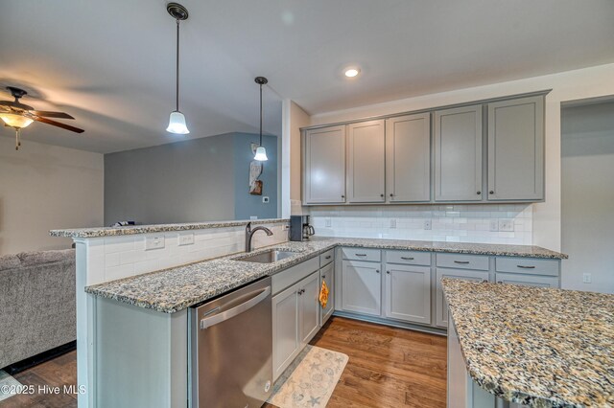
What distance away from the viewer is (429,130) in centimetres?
269

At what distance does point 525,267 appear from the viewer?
2.15 metres

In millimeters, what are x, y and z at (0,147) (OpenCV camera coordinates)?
(-5650, -1034, 4516)

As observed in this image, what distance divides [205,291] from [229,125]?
137 inches

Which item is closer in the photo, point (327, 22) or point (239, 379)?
point (239, 379)

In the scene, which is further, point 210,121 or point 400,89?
point 210,121

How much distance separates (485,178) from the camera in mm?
2484

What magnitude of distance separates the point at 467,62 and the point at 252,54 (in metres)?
2.00

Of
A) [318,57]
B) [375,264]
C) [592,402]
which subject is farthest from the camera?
[375,264]

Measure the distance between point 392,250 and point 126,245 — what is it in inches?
90.0

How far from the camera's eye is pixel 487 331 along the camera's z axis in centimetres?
76

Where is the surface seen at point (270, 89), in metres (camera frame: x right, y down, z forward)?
(-0.43, -1.33, 2.85)

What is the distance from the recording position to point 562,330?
2.48ft

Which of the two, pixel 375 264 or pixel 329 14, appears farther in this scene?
pixel 375 264

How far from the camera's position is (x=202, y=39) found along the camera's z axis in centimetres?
200

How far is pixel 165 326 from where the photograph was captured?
103 cm

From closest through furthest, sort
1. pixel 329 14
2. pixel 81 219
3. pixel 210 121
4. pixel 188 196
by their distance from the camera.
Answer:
pixel 329 14, pixel 210 121, pixel 188 196, pixel 81 219

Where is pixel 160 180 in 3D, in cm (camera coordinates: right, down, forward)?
(-307, -49, 514)

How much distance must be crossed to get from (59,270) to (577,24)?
456 cm

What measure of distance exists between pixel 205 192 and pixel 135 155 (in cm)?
233

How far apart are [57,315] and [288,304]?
2.04m

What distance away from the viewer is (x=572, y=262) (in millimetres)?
3182

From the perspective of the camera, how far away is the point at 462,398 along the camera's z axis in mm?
963
